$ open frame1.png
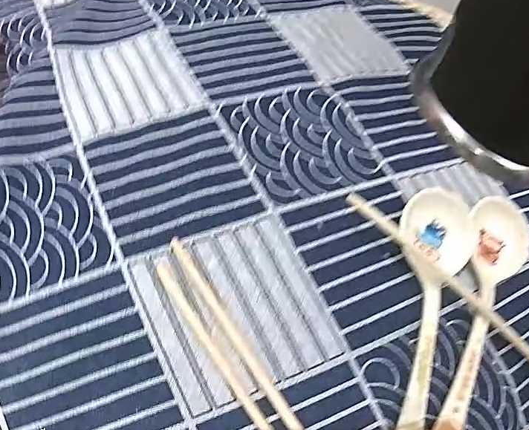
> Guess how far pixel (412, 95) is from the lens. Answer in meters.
0.284 m.
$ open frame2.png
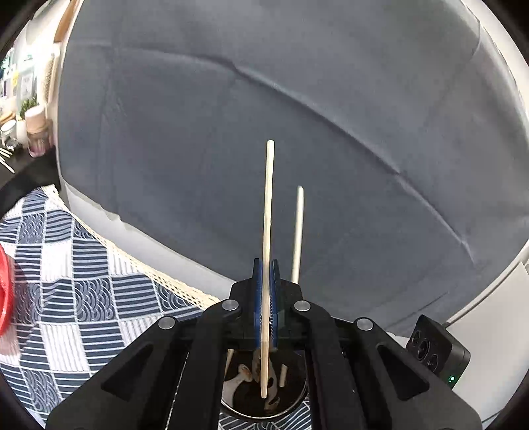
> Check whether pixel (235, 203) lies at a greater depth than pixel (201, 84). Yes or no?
Yes.
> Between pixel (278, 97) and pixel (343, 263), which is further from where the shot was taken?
Pixel (343, 263).
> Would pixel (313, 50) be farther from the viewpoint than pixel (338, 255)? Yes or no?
No.
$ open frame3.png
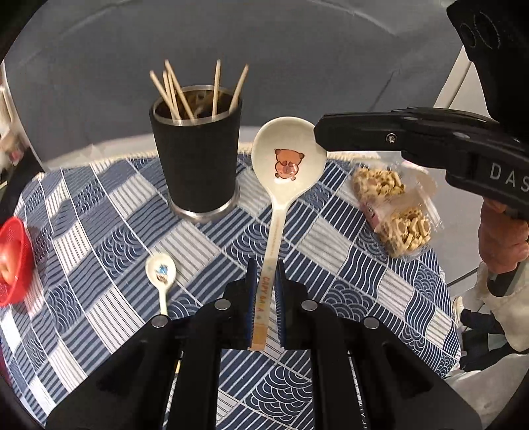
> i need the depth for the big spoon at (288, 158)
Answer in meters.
0.112 m.
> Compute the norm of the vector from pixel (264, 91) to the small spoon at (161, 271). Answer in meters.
0.365 m.
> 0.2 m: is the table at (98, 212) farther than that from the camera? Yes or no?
Yes.
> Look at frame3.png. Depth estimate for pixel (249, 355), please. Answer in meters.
0.201 m.
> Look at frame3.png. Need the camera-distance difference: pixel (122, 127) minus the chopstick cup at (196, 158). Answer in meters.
0.135 m.
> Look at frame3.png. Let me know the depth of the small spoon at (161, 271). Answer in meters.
0.236 m.
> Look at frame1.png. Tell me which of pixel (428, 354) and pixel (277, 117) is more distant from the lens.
Pixel (277, 117).
